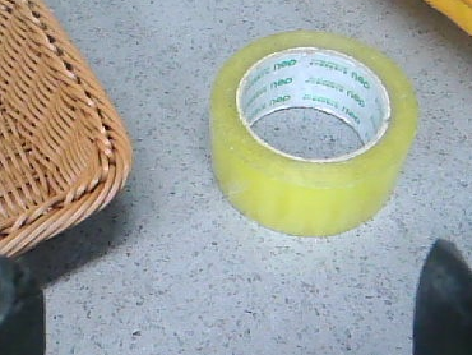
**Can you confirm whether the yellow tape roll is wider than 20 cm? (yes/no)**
No.

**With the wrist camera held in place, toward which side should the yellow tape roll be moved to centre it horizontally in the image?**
left

